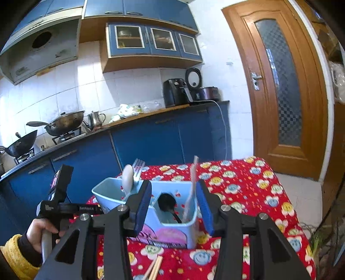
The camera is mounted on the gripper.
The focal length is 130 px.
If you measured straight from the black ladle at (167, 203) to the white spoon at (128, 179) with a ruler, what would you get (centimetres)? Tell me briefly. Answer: About 8 centimetres.
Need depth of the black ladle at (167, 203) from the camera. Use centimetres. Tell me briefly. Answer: Depth: 21 centimetres.
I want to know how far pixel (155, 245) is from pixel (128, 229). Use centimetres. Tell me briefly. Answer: Roughly 19 centimetres in a straight line.
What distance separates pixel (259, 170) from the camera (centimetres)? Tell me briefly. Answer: I'd say 34 centimetres.
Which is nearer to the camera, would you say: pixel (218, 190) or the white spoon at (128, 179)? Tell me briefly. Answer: The white spoon at (128, 179) is the nearer one.
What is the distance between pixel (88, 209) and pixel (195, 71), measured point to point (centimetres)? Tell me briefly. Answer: Best guess: 162 centimetres.
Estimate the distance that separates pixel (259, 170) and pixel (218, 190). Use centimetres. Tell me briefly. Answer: Roughly 16 centimetres in a straight line.
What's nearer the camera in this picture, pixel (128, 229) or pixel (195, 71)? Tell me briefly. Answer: Looks like pixel (128, 229).
